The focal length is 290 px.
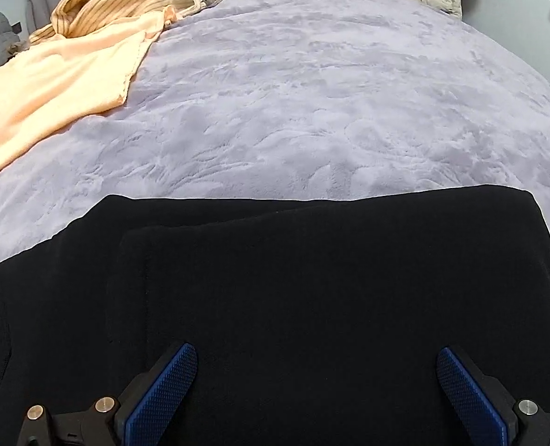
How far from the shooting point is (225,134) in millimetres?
227

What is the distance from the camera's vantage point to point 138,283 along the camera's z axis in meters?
0.148

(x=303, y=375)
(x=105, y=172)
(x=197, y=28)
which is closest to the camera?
(x=303, y=375)

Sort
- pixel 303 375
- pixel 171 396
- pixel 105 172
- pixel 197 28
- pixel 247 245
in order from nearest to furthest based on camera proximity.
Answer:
1. pixel 171 396
2. pixel 303 375
3. pixel 247 245
4. pixel 105 172
5. pixel 197 28

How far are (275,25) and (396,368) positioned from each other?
0.496 metres

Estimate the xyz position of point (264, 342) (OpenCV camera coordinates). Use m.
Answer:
(-0.006, 0.055, 0.125)

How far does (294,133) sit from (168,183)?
4.04 inches

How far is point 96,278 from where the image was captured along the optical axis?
15.4 cm

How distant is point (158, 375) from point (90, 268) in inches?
4.03

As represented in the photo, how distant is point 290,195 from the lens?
0.587 feet

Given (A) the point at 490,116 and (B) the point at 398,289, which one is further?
(A) the point at 490,116

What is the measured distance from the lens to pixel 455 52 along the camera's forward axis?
1.235ft

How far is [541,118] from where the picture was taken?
252 mm

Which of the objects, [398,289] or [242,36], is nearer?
[398,289]

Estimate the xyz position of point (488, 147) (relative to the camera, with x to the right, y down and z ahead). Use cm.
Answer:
(18.6, -7.6, 20.2)

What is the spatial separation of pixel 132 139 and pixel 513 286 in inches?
12.47

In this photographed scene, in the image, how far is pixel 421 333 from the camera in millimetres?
118

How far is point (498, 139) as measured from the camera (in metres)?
0.209

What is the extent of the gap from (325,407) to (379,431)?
27 mm

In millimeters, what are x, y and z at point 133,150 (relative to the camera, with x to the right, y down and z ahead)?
(-127, -67, 230)

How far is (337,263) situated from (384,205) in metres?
0.048

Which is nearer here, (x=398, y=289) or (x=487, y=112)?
(x=398, y=289)

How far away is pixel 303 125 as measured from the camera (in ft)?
0.747
